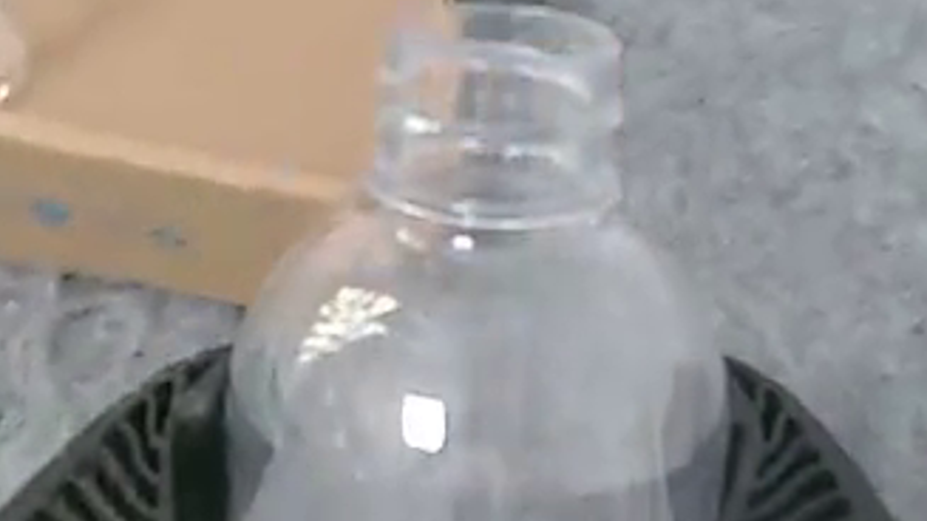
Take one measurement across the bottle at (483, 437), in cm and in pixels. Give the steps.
True span ≈ 4.5 cm
Endpoints: (231, 420), (721, 454)
Span in the image = √((721 - 231)² + (454 - 420)²) = 491 px
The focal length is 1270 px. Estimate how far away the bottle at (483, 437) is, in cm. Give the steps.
Distance = focal length · true span / span in the image = 1270 · 4.5 / 491 = 11.6 cm
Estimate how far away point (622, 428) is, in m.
0.111
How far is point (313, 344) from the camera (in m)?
0.114
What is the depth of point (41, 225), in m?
0.241
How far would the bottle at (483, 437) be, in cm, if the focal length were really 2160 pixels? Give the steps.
Distance = focal length · true span / span in the image = 2160 · 4.5 / 491 = 19.8 cm
